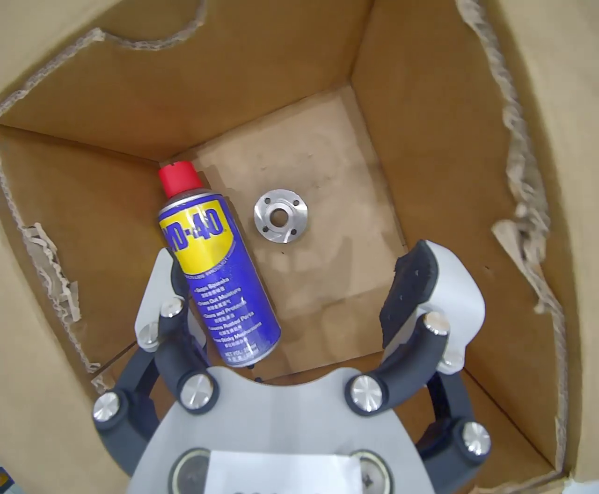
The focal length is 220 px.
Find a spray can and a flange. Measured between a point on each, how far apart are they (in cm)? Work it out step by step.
Spray can: pixel (217, 271), depth ~ 19.3 cm
Flange: pixel (281, 216), depth ~ 24.1 cm
Difference across the image ~ 7.5 cm
Depth difference = 24.1 - 19.3 = 4.8 cm
Distance = sqrt(difference across the image**2 + depth difference**2) = sqrt(7.5**2 + 4.8**2) = 8.9 cm
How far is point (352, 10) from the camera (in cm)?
12.4
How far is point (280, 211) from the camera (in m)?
0.24
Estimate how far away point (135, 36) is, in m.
0.10
